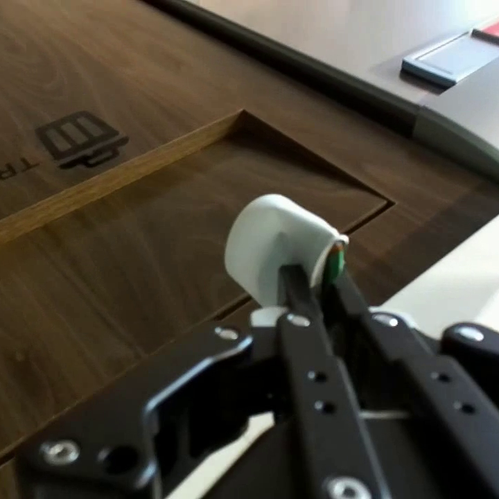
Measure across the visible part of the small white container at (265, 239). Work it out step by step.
Real size ≈ 3.5 cm
Edge pixels: (245, 291), (310, 212)
Size in the image = √((310 − 245)² + (291 − 212)²) = 102 px
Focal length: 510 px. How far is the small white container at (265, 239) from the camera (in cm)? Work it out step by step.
Depth = focal length × real size / size in the image = 510 × 3.5 / 102 = 17.5 cm
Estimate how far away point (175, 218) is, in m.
0.342
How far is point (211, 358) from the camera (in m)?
0.110
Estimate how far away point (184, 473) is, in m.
0.108
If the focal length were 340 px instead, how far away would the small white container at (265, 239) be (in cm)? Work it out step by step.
Depth = focal length × real size / size in the image = 340 × 3.5 / 102 = 11.7 cm
